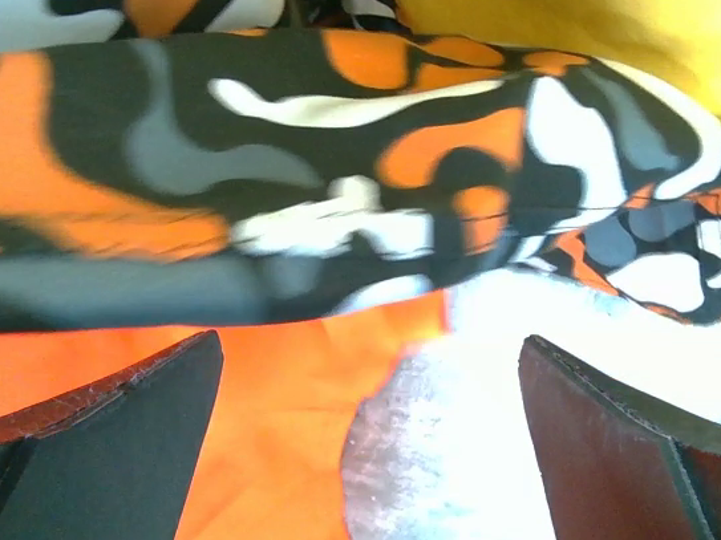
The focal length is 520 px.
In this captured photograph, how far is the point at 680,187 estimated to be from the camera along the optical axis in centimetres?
14.8

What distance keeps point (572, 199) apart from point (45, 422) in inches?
4.74

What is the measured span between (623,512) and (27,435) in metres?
0.09

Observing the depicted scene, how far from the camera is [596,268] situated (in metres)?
0.23

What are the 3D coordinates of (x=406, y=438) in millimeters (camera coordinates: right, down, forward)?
(34, 123, 377)

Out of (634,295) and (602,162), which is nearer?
(602,162)

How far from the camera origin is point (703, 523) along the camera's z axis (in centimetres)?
6.0

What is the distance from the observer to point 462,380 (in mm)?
352

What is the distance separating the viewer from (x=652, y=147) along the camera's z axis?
0.441ft

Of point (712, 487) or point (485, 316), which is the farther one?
point (485, 316)

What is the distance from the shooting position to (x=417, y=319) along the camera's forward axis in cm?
34.4

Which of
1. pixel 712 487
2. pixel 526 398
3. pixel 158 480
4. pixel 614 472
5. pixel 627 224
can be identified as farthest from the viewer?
pixel 627 224

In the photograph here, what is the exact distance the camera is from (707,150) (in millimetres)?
143

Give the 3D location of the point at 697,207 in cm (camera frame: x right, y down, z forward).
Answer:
(13.1, -2.4, 19.6)

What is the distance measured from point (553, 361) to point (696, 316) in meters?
0.14

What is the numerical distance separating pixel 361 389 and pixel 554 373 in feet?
0.83

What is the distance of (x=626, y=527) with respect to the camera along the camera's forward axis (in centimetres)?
8.0

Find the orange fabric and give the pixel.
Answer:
[255, 471]

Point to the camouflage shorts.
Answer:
(348,166)
